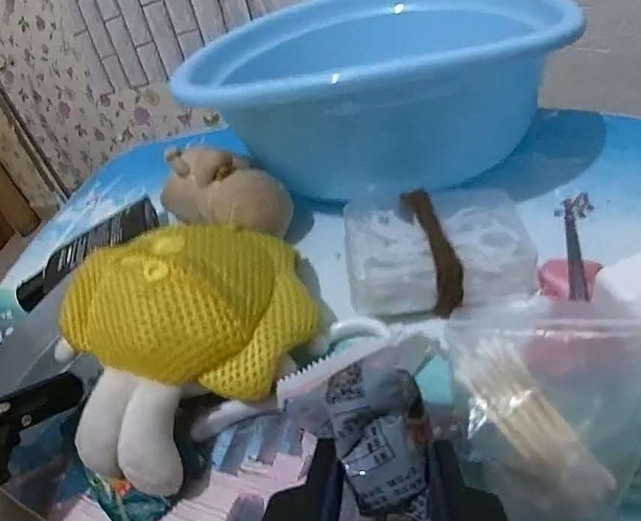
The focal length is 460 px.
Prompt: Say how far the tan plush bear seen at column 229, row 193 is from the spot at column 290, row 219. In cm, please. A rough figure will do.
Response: 4

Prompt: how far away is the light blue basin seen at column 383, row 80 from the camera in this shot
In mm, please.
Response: 172

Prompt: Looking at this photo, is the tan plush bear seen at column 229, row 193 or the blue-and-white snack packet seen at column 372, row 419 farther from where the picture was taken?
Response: tan plush bear

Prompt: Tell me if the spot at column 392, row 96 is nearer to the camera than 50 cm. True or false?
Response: True.

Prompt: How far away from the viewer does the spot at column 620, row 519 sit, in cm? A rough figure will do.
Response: 11

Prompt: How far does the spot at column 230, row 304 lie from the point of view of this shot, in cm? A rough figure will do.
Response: 17

